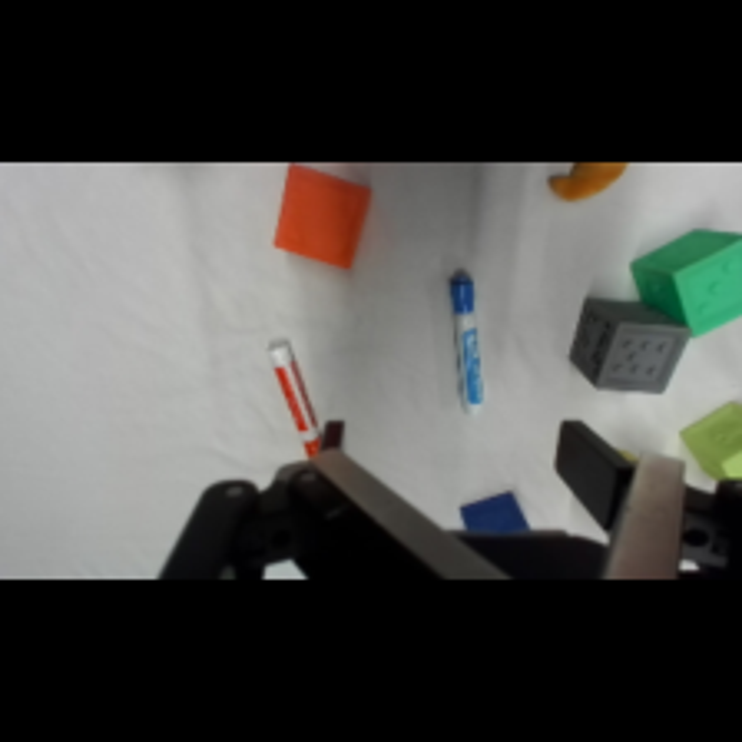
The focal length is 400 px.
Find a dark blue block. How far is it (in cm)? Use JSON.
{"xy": [491, 515], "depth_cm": 39.0}
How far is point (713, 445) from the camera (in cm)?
34.3
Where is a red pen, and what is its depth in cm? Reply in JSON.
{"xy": [293, 395], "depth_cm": 35.5}
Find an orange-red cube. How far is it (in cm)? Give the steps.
Location: (322, 216)
Edge pixels: (281, 205), (361, 228)
Span in the image = sqrt((361 - 281)**2 + (228 - 205)**2) = 83 px
Real span ~ 5.3 cm
Depth = focal length * real span / span in the image = 400 * 5.3 / 83 = 25.5 cm
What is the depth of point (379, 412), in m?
0.379
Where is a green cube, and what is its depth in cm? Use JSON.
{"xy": [693, 273], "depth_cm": 26.9}
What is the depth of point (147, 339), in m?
0.350
